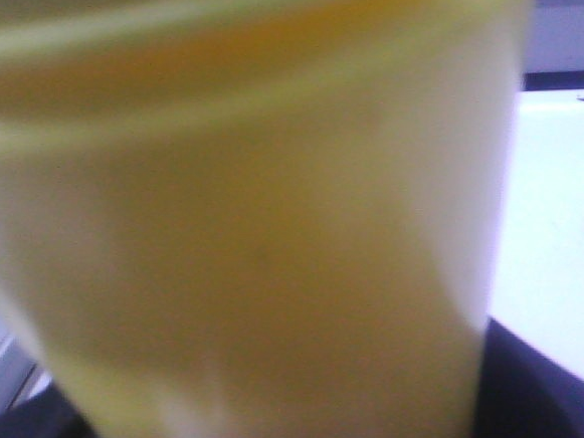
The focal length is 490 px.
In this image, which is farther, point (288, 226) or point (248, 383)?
point (248, 383)

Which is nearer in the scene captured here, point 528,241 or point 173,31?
point 173,31

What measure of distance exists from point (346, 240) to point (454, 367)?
0.023 meters

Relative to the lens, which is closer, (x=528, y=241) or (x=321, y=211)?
(x=321, y=211)

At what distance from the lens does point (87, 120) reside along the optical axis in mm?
70

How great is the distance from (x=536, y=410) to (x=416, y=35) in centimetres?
5.6

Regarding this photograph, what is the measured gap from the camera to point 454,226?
0.081 m

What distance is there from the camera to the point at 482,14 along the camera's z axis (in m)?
0.088

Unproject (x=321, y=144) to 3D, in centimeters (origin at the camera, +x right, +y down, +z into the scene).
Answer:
(0.4, -1.0, 6.5)

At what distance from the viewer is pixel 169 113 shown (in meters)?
0.068

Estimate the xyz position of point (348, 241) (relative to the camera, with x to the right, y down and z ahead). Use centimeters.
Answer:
(0.7, 0.3, 6.2)

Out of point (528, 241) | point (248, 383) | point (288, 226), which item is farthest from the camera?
point (528, 241)

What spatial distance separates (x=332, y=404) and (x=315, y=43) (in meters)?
0.051

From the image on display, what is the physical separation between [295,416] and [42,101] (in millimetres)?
58

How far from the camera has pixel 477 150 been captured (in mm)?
102

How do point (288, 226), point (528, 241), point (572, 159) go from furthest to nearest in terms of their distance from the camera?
point (572, 159)
point (528, 241)
point (288, 226)

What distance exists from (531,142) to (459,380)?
0.738ft

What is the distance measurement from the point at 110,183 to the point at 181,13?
3.0 centimetres

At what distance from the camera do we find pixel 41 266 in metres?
0.064

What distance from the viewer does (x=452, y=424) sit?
0.222 feet

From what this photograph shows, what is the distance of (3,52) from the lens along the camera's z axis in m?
0.081

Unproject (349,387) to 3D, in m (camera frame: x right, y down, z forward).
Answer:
(0.009, 0.026, 0.077)

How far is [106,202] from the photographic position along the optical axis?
0.062 m
